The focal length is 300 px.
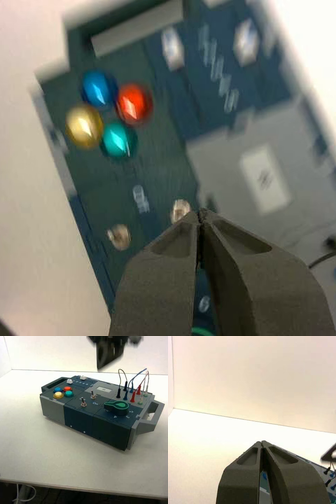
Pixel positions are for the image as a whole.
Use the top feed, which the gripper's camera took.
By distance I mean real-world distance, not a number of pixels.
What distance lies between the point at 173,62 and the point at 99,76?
0.065m

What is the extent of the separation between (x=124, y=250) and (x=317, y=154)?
177 millimetres

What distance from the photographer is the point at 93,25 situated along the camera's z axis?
0.892 ft

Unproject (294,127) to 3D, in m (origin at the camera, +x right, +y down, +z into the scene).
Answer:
(0.103, -0.033, 0.238)

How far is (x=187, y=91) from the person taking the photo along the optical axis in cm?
25.1

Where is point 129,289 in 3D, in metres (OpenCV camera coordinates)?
(-0.009, 0.029, 0.072)

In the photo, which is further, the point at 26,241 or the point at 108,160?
the point at 26,241

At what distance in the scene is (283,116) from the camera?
0.785 feet

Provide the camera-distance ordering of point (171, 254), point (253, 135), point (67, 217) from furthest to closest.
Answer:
1. point (67, 217)
2. point (253, 135)
3. point (171, 254)

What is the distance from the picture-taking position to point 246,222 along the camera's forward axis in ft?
0.784

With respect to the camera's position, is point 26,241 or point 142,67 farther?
point 26,241

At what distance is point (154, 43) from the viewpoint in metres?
0.257

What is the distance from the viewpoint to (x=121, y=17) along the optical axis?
0.273 metres

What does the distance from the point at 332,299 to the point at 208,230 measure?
17.8 cm

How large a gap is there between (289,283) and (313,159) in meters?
0.188

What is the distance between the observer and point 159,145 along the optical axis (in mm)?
253

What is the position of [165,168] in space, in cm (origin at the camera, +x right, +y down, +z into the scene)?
(-0.2, 0.0, 25.1)

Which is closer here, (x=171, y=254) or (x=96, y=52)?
(x=171, y=254)

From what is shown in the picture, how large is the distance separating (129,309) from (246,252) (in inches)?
1.52

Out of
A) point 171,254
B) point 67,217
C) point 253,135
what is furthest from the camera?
point 67,217

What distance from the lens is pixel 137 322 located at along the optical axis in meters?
0.070

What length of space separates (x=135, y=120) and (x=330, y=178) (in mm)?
165

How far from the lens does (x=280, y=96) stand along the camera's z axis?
24.0 centimetres
